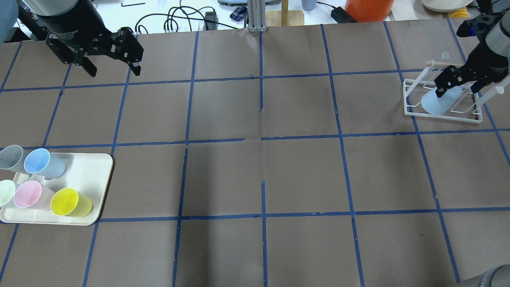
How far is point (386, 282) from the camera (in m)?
0.70
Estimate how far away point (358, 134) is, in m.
0.87
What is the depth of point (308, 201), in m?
0.80
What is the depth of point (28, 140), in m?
0.94
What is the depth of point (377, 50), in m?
1.00
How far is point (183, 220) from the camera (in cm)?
79.5
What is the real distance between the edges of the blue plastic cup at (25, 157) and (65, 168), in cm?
10.6
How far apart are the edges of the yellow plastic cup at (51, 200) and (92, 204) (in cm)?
10.0
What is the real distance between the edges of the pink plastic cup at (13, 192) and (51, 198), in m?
0.10
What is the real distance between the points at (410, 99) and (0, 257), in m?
1.30
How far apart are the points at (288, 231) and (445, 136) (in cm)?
56.5
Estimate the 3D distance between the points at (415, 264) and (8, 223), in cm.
113.5
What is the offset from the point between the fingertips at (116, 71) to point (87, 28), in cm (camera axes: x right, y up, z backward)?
2.2, 3.2, 13.2
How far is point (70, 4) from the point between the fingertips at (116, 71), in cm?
17.8
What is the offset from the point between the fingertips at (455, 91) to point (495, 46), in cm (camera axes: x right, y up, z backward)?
-4.7, 5.5, 17.6
